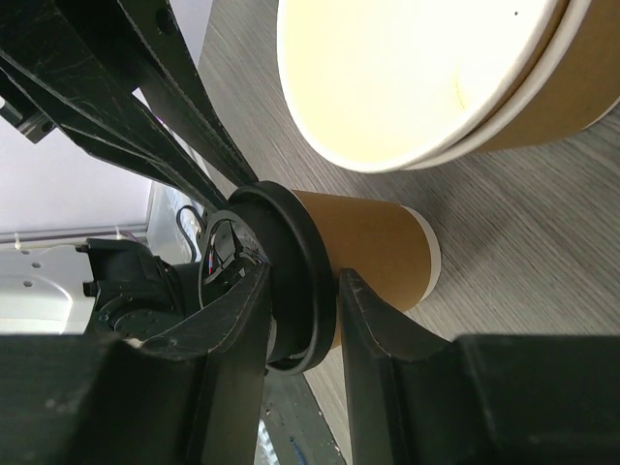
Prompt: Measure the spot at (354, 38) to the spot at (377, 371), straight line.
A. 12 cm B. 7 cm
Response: A

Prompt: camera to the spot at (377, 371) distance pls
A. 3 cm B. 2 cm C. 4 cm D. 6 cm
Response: D

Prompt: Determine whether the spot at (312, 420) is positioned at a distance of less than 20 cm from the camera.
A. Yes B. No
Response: B

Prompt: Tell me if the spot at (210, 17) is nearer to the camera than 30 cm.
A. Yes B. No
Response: B

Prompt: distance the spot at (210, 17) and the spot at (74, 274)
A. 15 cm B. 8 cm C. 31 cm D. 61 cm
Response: C

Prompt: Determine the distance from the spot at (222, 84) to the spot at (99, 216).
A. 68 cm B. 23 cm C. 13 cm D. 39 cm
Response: D

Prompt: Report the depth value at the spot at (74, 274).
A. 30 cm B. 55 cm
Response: A

